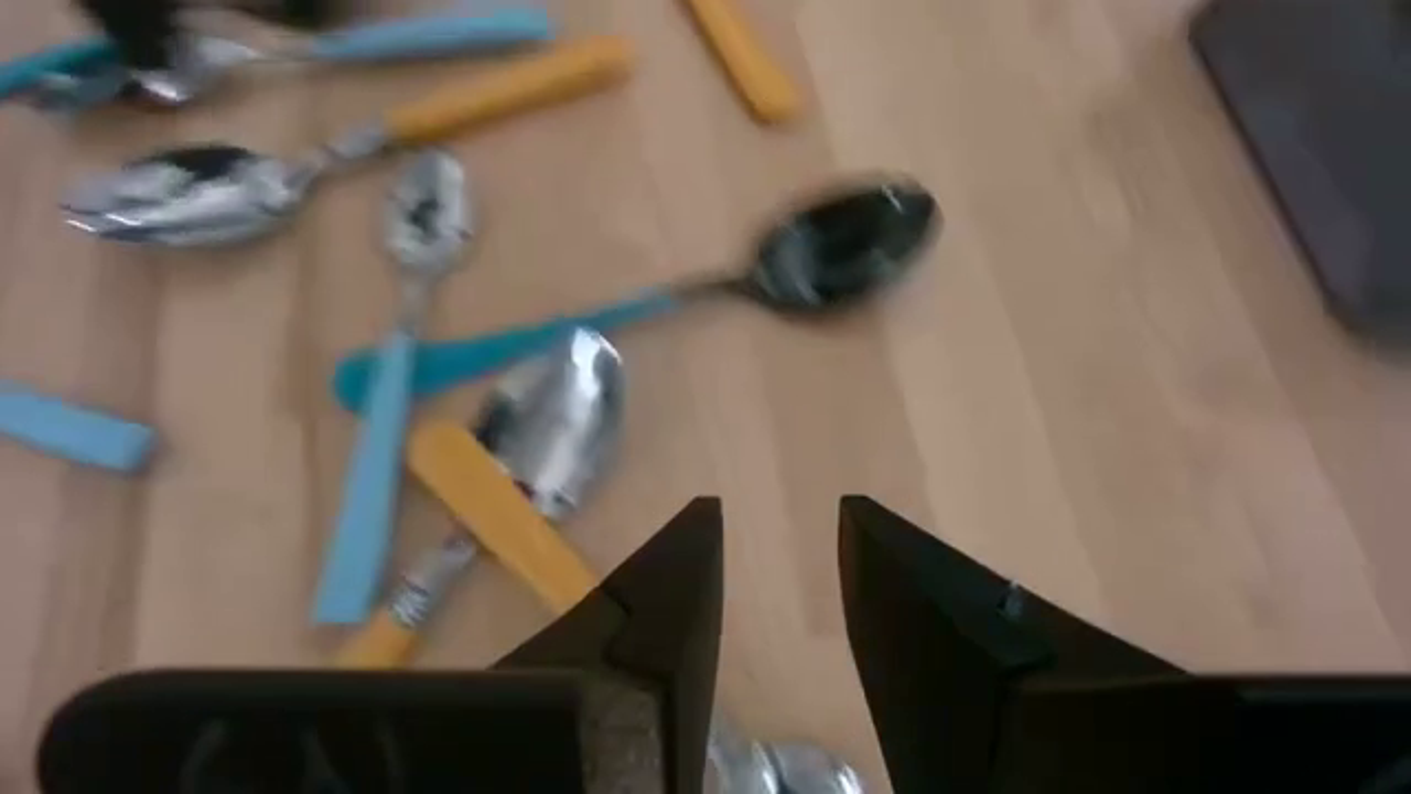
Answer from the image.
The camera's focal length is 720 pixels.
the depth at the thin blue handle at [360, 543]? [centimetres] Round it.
20 cm

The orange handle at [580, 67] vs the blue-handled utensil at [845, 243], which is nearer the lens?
the blue-handled utensil

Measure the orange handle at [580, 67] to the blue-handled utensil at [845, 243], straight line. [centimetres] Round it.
12 cm

